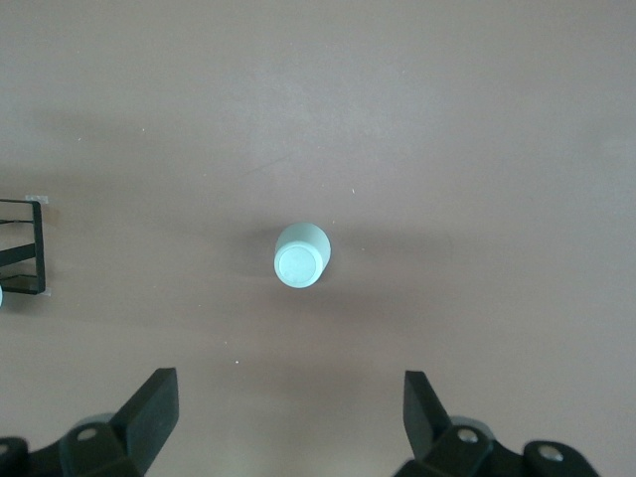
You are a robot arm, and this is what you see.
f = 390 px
How much approach distance remains between the fingertips and the mint cup located at [301, 256]? Answer in a sentence.

Measured along the approach axis, the fingertips are short of the mint cup located at [301, 256] by 27.7 cm.

What is the vertical displacement of the mint cup located at [301, 256] from the gripper axis in the gripper's own frame? Answer in a sentence.

Viewed through the wrist-mounted camera, the mint cup located at [301, 256] is displaced vertically from the gripper's boresight by 0.9 cm up.

